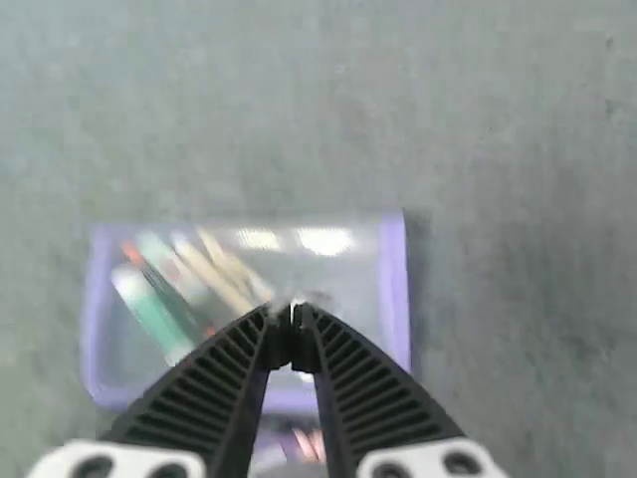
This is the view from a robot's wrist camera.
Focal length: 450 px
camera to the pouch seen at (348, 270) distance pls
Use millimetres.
312 mm
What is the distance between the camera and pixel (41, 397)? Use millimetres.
315 mm
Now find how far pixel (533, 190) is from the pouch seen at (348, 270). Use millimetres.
139 mm
